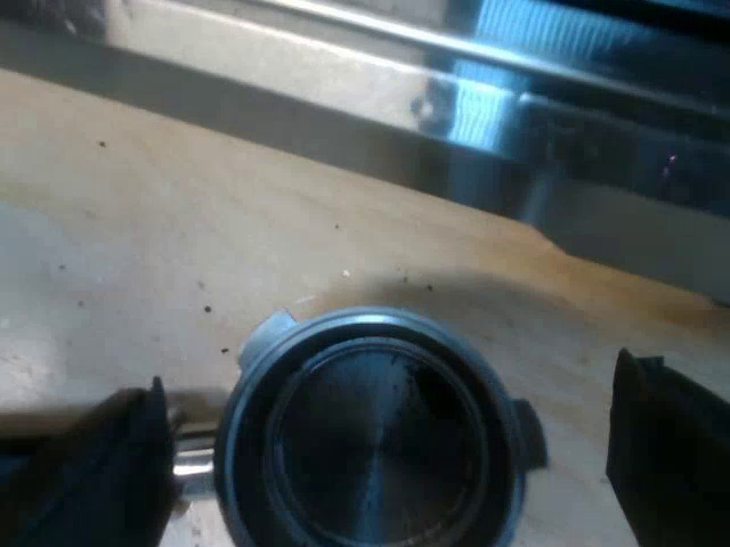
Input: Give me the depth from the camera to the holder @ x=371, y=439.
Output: 148 mm
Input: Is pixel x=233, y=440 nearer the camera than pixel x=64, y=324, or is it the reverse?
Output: pixel x=233, y=440
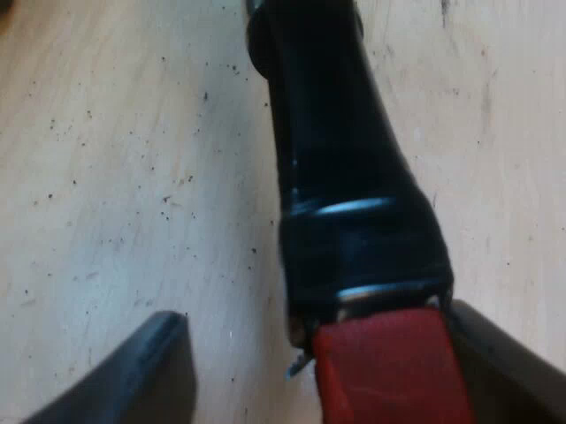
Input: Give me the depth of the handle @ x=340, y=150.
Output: 113 mm
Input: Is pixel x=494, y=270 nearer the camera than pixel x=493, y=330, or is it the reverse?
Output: pixel x=493, y=330
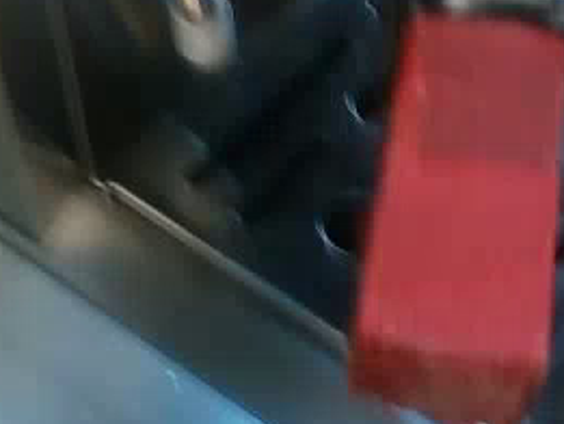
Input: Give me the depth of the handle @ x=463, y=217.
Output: 150 mm
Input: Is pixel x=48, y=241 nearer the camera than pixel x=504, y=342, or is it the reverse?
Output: pixel x=504, y=342
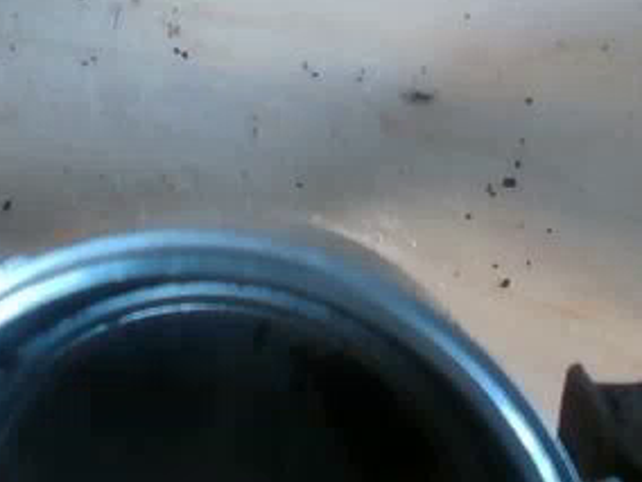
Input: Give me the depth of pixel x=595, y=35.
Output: 216 mm
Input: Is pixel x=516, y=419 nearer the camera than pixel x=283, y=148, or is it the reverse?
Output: pixel x=516, y=419
